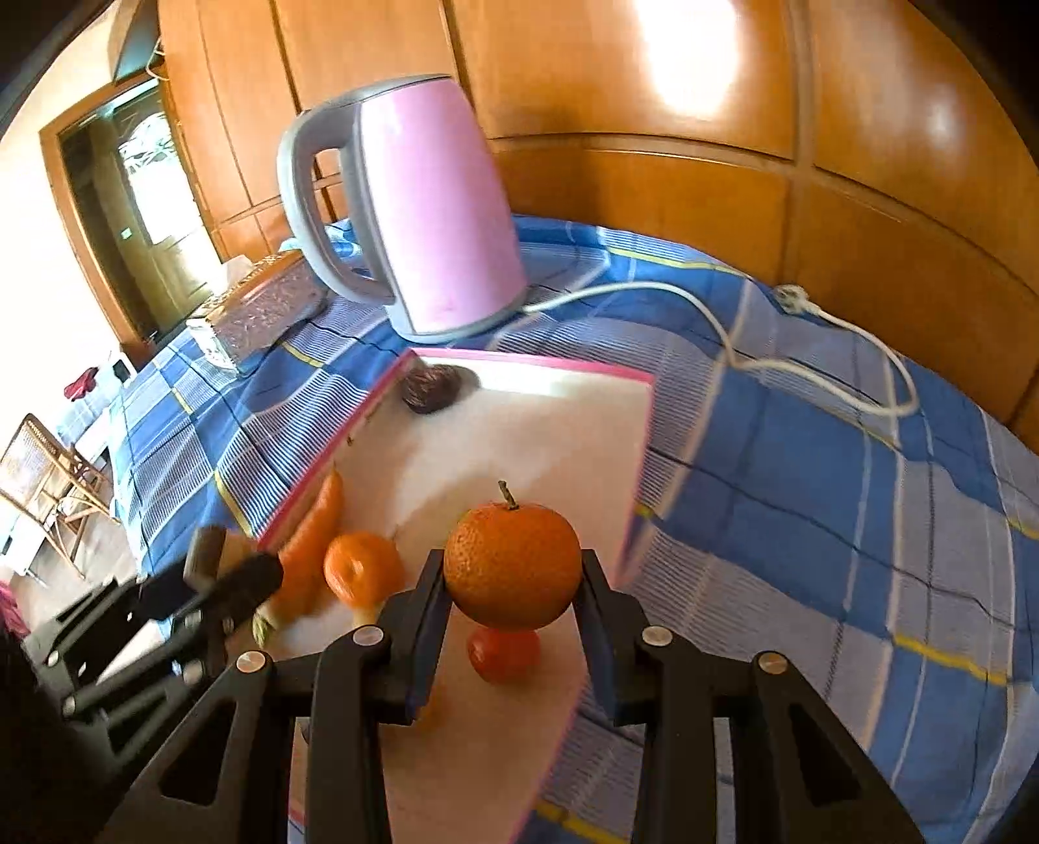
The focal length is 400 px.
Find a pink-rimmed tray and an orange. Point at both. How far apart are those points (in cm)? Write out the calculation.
Pink-rimmed tray: at (564, 429), depth: about 25.7 cm
Orange: at (510, 558), depth: about 9.6 cm
Gap across the image: about 5.4 cm
Depth gap = 25.7 - 9.6 = 16.1 cm
Straight-line distance = sqrt(gap across the image^2 + depth gap^2) = sqrt(5.4^2 + 16.1^2) = 17.0 cm
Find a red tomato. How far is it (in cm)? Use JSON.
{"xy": [503, 657], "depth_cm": 15.0}
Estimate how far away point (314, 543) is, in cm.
20.5
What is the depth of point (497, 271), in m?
0.33
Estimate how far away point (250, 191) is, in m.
0.69
